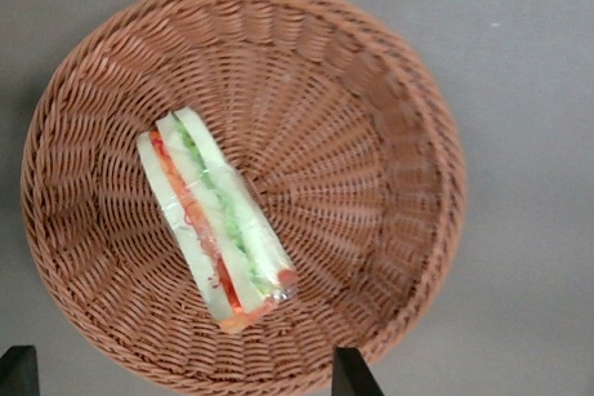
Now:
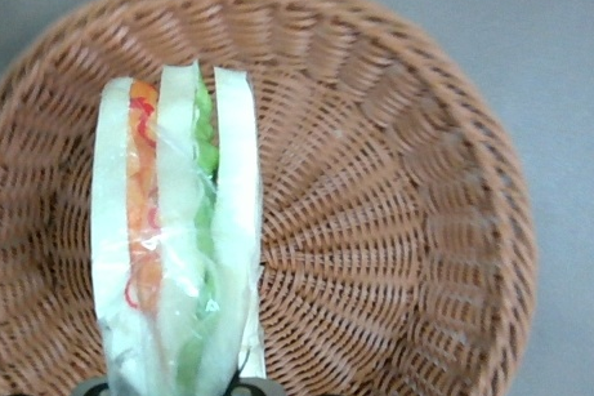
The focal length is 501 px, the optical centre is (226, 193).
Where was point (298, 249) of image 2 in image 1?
[285, 172]
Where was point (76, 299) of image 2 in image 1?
[138, 267]
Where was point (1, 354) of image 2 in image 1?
[100, 320]
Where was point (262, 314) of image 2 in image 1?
[277, 229]
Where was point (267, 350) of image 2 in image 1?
[290, 253]
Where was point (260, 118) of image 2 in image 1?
[226, 87]
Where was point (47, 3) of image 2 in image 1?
[36, 54]
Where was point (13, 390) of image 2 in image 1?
[118, 342]
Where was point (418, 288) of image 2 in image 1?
[383, 170]
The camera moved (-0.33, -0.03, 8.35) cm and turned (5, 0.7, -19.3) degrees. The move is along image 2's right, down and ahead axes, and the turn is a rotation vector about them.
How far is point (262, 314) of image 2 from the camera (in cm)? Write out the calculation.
In image 1: (277, 229)
Lens distortion: small
With the camera's turn undone = (277, 229) rotated by (-5, -0.7, 19.3) degrees = (249, 286)
Parallax in y = 286 - 314 = -28 px
Pixels from centre = 286 - 193 = 93 px
Depth = (focal length * move down - pixels from centre * move ahead) / parallax = (501 * (-0.03) - 93 * 8.35) / (-28) = (-15.03 - 776.55) / (-28) = -791.58 / (-28) = 28.3 cm
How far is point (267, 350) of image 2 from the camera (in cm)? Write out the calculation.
In image 1: (290, 253)
Lens distortion: small
With the camera's turn undone = (290, 253) rotated by (-5, -0.7, 19.3) degrees = (254, 314)
Parallax in y = 314 - 350 = -36 px
Pixels from centre = 314 - 193 = 121 px
Depth = (focal length * move down - pixels from centre * move ahead) / parallax = (501 * (-0.03) - 121 * 8.35) / (-36) = (-15.03 - 1010.35) / (-36) = -1025.38 / (-36) = 28.5 cm
